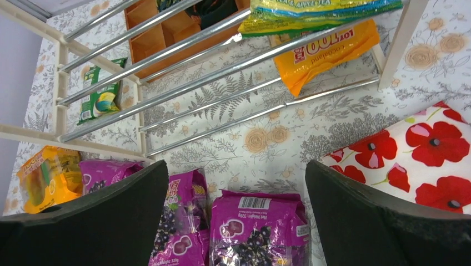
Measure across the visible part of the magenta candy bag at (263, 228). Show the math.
Real size ≈ 13.9 cm
Edges: (211, 227), (309, 229)
Size in the image = √((309 − 211)² + (229 − 227)²) = 98 px
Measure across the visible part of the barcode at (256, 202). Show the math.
Real size ≈ 4.4 cm
Edges: (239, 202), (269, 203)
Size in the image = √((269 − 239)² + (203 − 202)²) = 30 px
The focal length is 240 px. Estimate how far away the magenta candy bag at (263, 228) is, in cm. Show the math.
Distance = focal length × real size / size in the image = 240 × 13.9 / 98 = 34.0 cm
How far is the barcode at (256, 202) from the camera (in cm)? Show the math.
Distance = focal length × real size / size in the image = 240 × 4.4 / 30 = 35.2 cm
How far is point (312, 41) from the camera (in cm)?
22.3
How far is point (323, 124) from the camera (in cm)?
38.5
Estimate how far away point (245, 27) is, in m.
0.226
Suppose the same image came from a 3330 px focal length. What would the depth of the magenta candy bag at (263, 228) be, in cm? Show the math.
Distance = focal length × real size / size in the image = 3330 × 13.9 / 98 = 472.3 cm
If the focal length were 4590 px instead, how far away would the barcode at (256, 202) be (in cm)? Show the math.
Distance = focal length × real size / size in the image = 4590 × 4.4 / 30 = 673.2 cm
